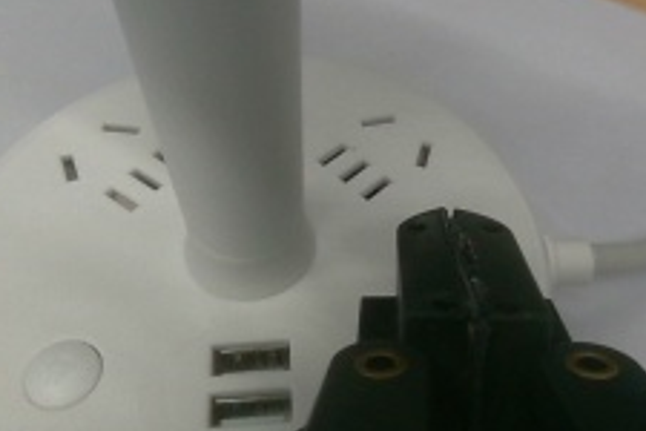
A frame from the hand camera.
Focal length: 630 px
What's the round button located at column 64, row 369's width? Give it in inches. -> 0.5 inches
